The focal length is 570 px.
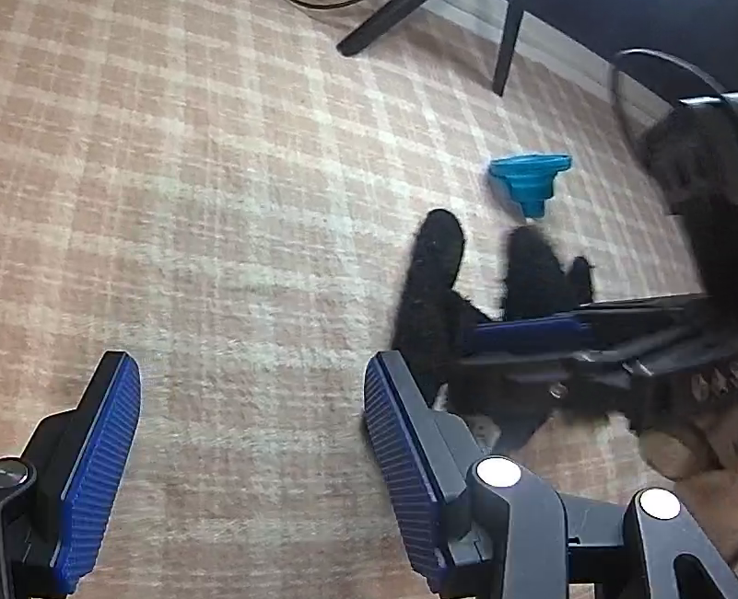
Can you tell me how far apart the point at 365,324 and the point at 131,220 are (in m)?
0.126

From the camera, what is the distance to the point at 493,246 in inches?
14.93

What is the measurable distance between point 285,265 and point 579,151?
0.389 m

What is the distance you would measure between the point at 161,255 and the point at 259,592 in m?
0.153

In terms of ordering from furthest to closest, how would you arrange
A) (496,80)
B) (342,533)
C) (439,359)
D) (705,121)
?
(496,80) → (439,359) → (342,533) → (705,121)

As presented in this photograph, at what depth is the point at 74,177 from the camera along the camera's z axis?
0.230m

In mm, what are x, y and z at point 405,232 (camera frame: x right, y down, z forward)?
(22, -39, 335)

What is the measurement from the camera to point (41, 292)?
202mm

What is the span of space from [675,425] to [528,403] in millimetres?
73

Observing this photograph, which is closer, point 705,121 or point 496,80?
point 705,121

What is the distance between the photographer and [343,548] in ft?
0.756

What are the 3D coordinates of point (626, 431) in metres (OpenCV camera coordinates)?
(0.192, 0.101, 0.379)

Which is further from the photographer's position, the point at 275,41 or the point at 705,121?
the point at 275,41

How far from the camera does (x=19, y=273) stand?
0.199 metres

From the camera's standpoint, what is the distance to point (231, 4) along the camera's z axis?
0.348 metres

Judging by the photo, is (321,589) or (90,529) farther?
(321,589)

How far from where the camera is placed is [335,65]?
37.4cm

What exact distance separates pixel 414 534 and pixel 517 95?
506mm

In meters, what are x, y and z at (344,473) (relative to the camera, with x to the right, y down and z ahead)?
(-0.009, 0.078, 0.246)

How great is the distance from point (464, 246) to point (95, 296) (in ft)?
0.757

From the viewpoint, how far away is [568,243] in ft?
1.438

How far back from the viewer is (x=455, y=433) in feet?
0.318

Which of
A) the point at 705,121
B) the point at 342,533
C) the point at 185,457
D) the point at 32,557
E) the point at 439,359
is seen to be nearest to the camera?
the point at 32,557
